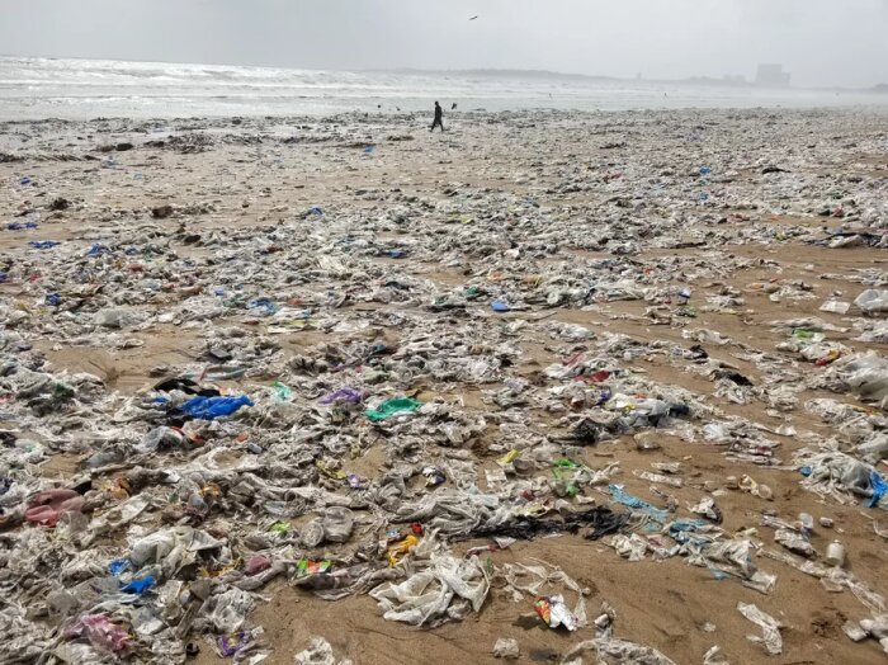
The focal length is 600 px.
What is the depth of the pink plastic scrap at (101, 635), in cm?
267.8
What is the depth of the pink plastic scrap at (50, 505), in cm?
352.7
